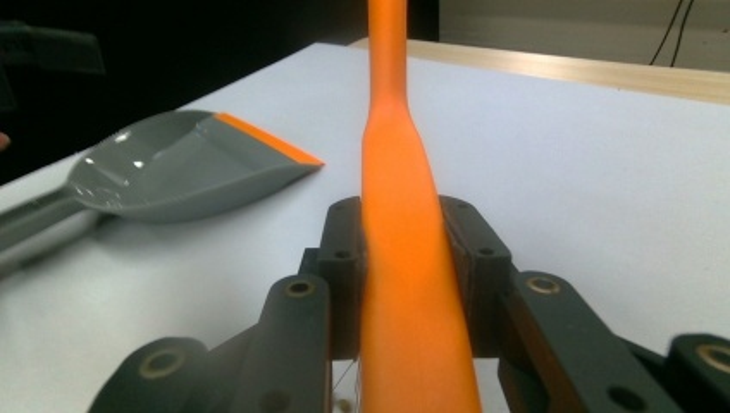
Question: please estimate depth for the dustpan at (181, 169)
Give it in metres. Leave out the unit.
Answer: 0.317

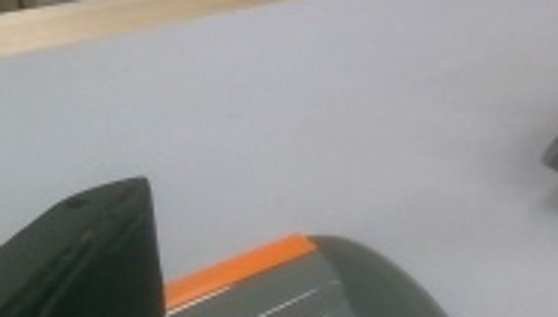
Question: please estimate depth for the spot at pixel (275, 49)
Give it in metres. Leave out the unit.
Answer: 0.388

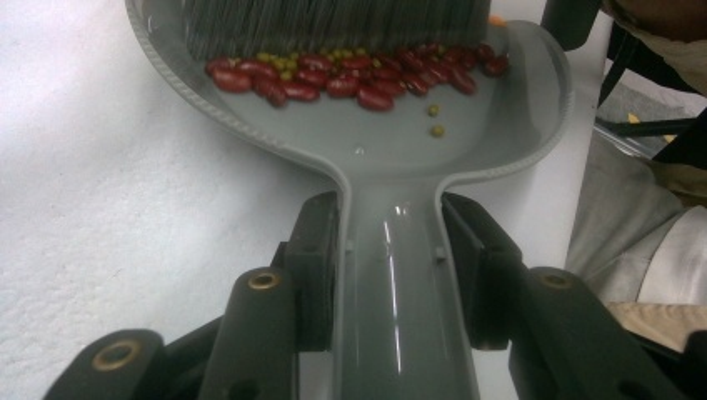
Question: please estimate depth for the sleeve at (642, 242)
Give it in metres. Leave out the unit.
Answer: 0.263

